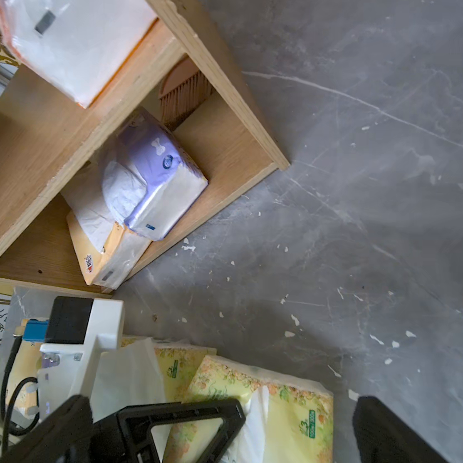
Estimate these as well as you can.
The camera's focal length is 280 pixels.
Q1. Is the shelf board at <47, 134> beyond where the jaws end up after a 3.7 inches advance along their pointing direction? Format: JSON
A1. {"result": true}

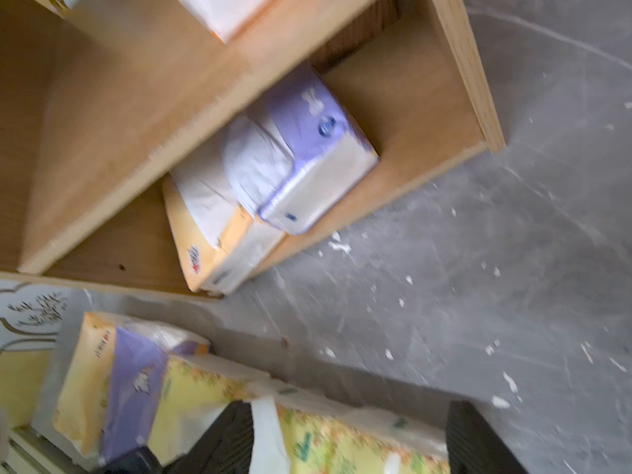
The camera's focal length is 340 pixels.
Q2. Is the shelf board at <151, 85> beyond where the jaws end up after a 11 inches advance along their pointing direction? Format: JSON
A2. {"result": false}

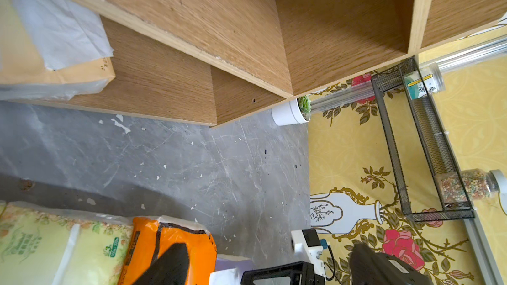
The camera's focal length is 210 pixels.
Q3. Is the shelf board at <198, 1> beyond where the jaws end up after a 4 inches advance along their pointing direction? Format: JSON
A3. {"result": true}

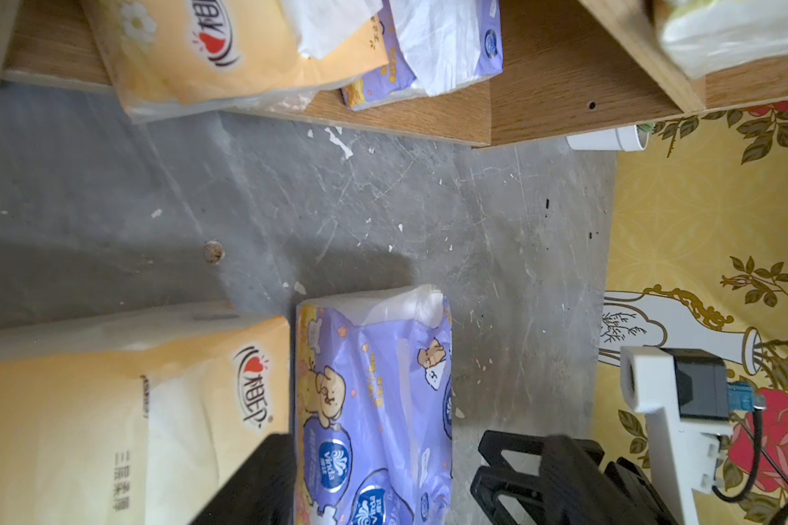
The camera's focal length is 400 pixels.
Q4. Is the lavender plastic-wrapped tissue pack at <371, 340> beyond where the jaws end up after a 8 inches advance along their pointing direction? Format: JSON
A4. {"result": false}

